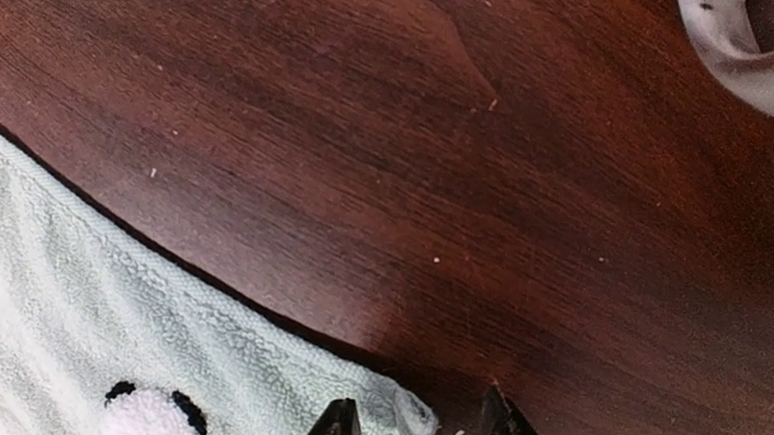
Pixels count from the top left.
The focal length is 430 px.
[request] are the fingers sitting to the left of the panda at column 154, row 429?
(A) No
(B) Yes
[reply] (A) No
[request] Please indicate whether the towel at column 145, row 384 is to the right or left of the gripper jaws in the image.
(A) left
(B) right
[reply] (A) left
